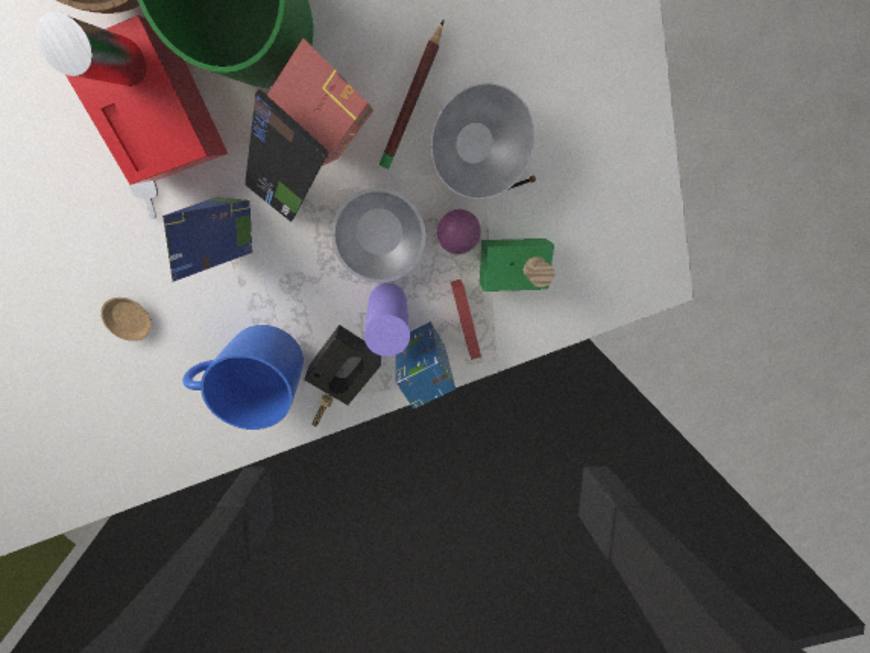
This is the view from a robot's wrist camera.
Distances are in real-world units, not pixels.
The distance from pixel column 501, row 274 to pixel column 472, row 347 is 0.09 m.
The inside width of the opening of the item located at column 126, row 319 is 0.05 m.
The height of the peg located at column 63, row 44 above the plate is 0.07 m.
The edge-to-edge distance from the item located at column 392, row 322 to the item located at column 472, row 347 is 0.05 m.
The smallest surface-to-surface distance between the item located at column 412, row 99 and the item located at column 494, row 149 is 0.03 m.
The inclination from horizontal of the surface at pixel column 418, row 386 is 0 deg.
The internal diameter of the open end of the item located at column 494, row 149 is 0.09 m.
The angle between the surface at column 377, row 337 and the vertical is 90 deg.
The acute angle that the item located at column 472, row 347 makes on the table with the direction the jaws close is 74 deg.
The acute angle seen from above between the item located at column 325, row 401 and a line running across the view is 62 deg.
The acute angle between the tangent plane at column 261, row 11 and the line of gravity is 90 deg.
